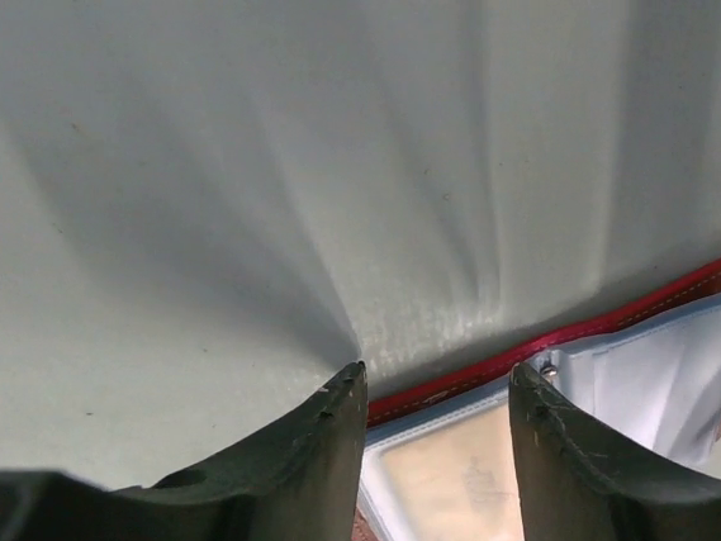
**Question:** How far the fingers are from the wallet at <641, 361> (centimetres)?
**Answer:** Looks like 7.2 centimetres.

